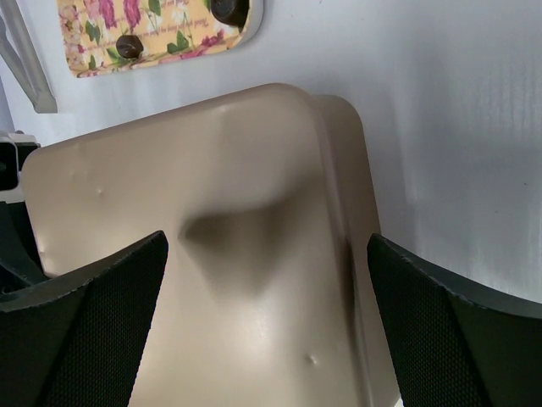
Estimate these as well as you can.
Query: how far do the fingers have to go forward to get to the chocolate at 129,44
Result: Around 0.201 metres to go.
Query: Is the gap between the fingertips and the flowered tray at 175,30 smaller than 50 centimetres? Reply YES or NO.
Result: YES
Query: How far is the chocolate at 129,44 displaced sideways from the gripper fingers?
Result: It's 0.120 metres left.
